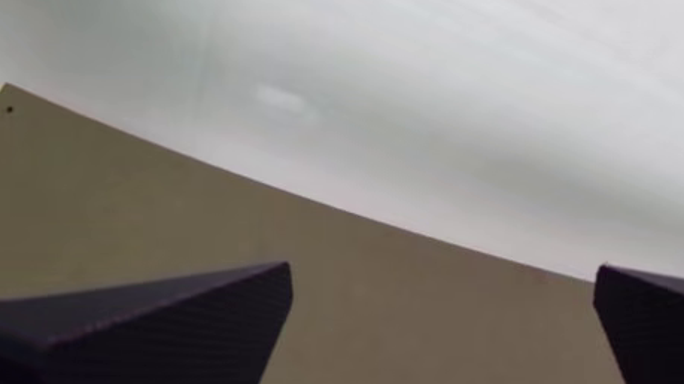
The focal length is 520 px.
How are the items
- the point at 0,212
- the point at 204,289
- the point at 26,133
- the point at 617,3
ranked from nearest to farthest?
the point at 204,289, the point at 617,3, the point at 0,212, the point at 26,133

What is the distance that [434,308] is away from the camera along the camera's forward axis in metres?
0.48

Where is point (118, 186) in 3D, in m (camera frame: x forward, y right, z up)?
(0.438, -0.205, 0.001)

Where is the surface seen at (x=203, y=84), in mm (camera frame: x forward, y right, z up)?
(463, -132, 97)

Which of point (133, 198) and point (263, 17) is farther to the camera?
point (133, 198)

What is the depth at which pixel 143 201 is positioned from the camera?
440 millimetres

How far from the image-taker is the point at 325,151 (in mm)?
517

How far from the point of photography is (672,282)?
0.08 m

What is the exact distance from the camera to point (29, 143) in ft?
1.38

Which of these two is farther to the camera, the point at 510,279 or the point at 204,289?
the point at 510,279

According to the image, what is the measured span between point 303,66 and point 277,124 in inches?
3.23

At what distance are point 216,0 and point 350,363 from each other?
320 mm

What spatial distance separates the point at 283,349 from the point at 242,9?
27.7 centimetres

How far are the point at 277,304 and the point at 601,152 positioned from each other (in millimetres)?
453

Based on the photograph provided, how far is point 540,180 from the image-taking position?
1.684 ft

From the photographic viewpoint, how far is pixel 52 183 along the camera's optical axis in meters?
0.41

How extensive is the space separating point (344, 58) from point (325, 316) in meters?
0.22

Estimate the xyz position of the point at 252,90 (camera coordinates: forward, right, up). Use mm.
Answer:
(459, -83, 91)

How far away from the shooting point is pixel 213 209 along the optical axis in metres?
0.46

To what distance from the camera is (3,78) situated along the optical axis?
1.585 feet

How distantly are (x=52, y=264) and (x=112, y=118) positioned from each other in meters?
0.17

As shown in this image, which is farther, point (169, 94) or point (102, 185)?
point (169, 94)

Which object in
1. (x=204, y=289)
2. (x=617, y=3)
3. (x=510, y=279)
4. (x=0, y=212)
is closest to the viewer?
(x=204, y=289)
